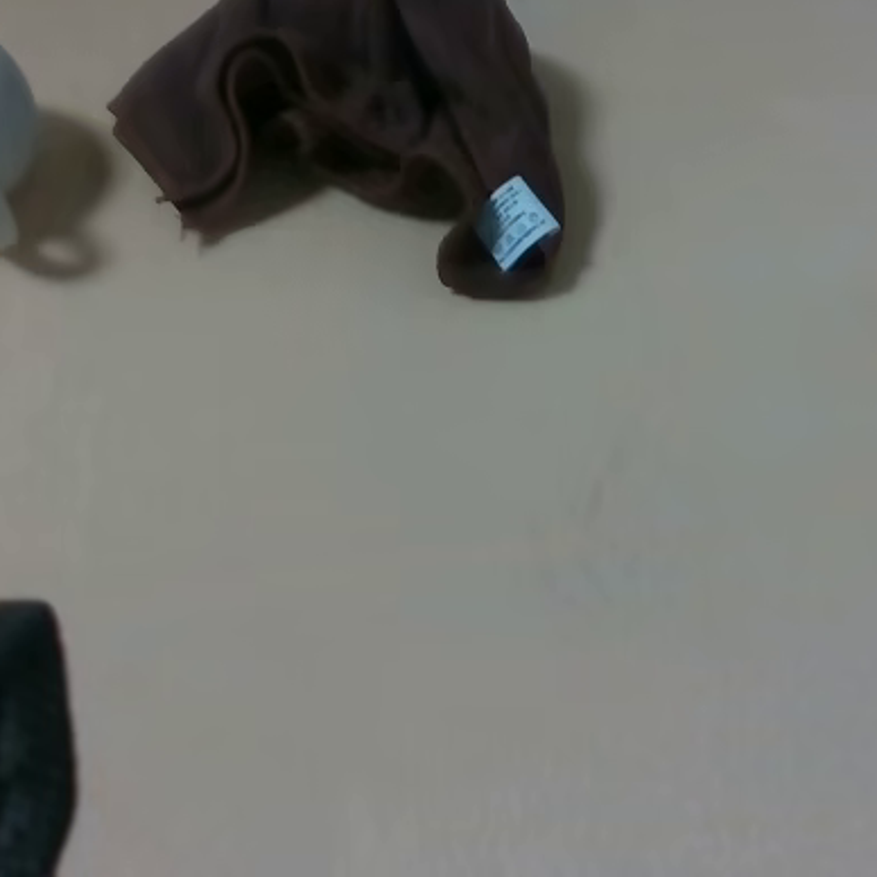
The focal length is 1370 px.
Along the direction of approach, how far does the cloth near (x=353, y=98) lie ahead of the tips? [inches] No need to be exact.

17 in.

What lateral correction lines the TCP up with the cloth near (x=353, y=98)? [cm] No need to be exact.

6 cm to the left.

